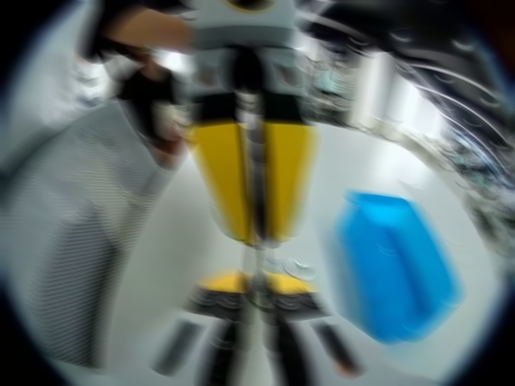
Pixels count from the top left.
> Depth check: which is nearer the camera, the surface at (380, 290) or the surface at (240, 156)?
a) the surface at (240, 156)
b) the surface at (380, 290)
a
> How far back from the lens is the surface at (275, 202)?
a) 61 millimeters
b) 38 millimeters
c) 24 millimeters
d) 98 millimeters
a
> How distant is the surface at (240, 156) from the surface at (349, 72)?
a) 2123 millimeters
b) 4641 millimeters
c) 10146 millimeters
b
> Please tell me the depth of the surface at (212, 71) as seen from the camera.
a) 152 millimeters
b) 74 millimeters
b
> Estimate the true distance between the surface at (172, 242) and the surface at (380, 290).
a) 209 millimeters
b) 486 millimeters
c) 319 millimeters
a
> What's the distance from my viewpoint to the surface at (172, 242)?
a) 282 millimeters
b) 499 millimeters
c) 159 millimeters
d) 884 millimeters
c
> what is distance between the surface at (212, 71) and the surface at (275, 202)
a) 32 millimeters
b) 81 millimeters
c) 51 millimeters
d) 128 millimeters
b
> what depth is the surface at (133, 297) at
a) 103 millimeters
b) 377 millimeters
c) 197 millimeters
a
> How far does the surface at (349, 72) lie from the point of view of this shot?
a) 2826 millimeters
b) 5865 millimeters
a
